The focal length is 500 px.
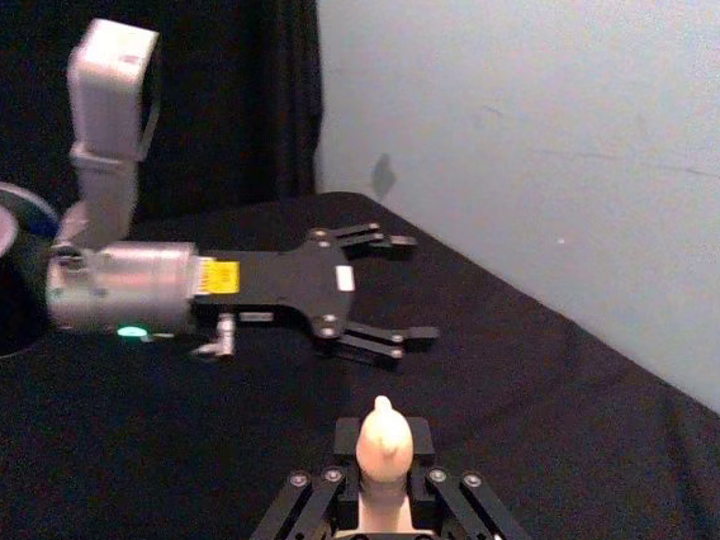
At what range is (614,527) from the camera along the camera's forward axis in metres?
0.31

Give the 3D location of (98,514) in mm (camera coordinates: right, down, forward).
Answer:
(-161, 150, 302)

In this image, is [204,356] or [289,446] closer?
[204,356]

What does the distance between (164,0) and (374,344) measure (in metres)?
0.72

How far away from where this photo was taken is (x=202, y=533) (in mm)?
296

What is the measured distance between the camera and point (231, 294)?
295 mm

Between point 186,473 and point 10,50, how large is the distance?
0.69 metres

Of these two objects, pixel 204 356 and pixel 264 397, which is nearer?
pixel 204 356

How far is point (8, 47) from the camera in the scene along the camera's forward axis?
69.7cm

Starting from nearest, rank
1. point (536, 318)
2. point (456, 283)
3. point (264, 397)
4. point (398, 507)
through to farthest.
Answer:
point (398, 507)
point (264, 397)
point (536, 318)
point (456, 283)

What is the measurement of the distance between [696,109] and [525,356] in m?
0.24

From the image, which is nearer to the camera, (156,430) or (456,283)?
(156,430)

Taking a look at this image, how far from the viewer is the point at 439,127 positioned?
63.1 cm

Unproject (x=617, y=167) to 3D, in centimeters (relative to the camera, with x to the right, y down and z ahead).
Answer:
(22.8, -9.0, 44.0)

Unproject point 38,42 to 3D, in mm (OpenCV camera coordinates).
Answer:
(-460, -326, 710)

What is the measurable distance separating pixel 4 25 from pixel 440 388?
2.486ft

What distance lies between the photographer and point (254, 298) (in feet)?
0.97

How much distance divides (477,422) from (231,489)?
0.616ft

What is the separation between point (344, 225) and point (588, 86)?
0.37 metres

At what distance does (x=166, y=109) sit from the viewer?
2.704ft

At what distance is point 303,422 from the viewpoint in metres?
0.38

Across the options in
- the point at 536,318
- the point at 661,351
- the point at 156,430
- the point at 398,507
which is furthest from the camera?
the point at 536,318

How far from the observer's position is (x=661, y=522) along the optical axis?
0.31 metres
